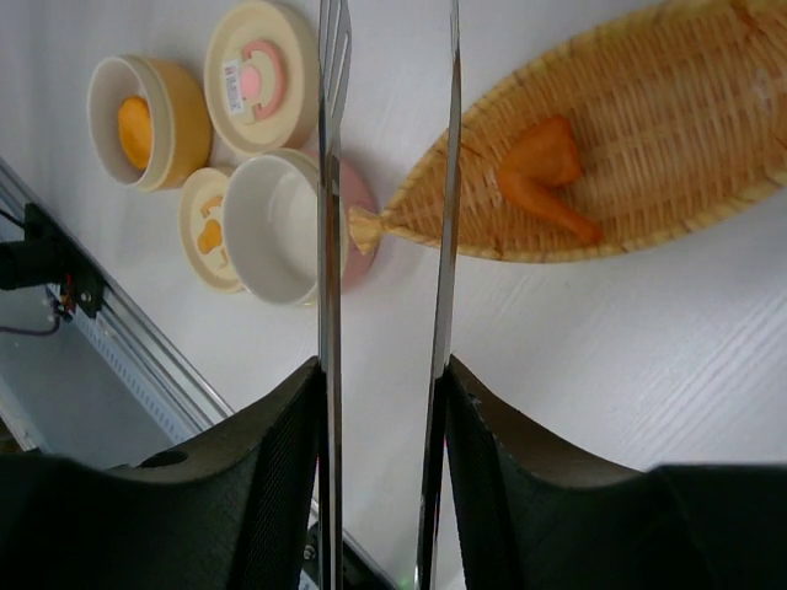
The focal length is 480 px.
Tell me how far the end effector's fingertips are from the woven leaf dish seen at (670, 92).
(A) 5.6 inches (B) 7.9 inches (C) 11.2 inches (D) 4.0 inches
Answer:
(B)
